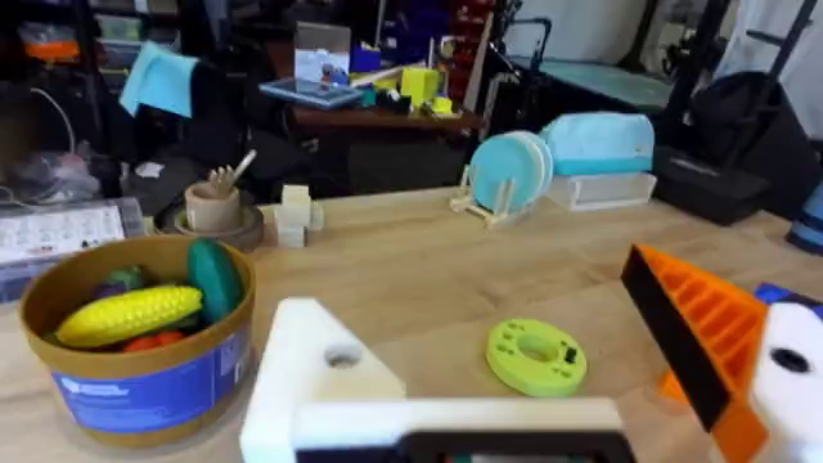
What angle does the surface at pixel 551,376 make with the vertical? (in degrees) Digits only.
83
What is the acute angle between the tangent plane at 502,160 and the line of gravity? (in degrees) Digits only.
10
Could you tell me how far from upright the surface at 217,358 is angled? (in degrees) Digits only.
4
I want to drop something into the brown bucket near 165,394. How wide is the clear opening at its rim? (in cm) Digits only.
13.4
